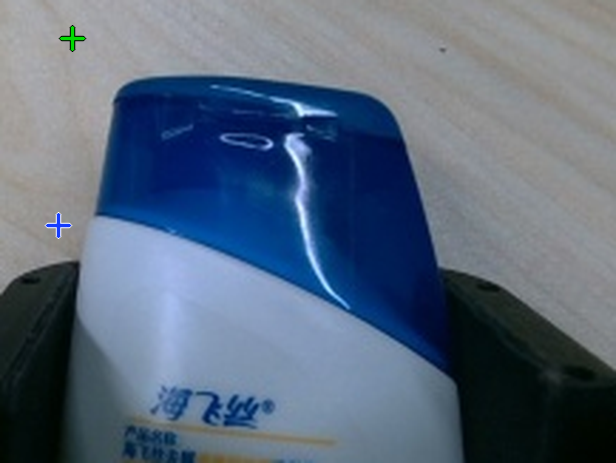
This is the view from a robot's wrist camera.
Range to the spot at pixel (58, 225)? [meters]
Approximately 0.106 m
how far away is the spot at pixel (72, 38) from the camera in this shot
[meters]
Approximately 0.113 m
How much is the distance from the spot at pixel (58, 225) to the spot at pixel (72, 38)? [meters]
Approximately 0.036 m
